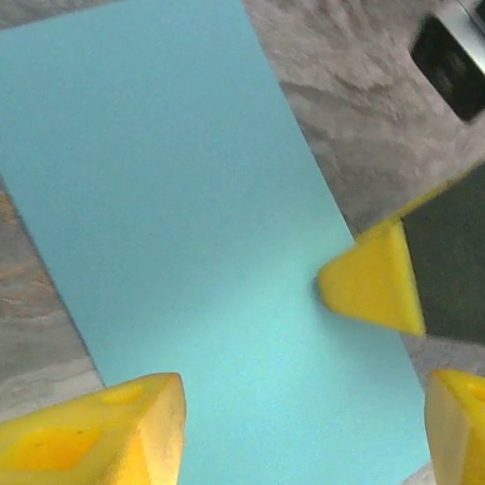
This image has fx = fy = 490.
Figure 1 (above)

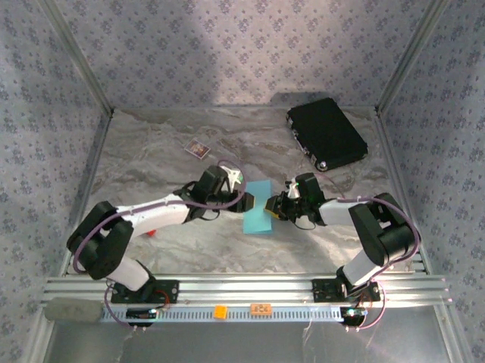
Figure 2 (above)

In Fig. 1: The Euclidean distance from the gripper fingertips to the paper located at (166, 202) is 10.5cm.
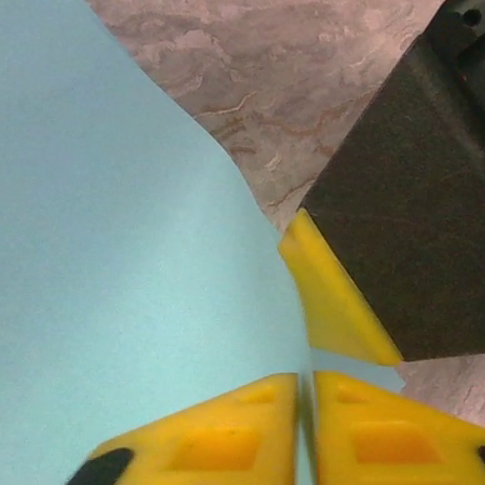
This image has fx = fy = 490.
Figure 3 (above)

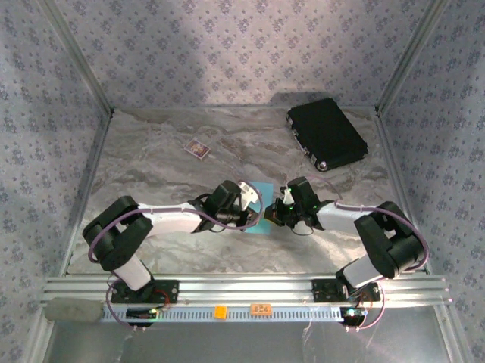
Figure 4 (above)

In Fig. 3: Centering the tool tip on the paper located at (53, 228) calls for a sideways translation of 6.7cm to the left.
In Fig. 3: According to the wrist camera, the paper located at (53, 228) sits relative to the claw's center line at 1.3cm up.
